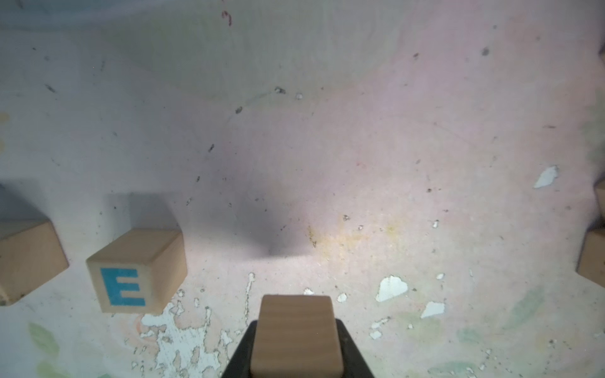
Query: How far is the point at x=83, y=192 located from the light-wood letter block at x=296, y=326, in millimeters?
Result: 125 millimeters.
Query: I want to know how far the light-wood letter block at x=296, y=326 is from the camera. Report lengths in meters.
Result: 0.08 meters.
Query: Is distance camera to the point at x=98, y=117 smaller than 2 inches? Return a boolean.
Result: False
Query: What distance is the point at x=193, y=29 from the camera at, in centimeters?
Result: 9 centimeters.
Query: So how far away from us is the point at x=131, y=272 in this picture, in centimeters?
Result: 10 centimeters.
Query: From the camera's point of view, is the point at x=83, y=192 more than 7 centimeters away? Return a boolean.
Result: True
